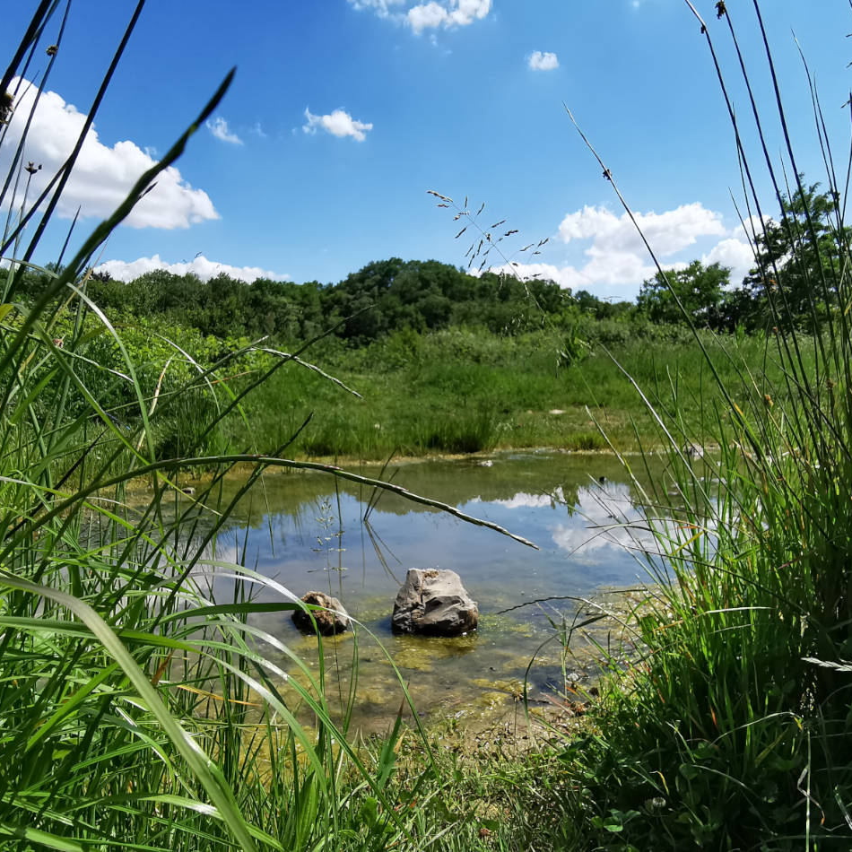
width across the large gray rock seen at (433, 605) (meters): 0.35
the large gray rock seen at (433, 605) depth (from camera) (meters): 3.71
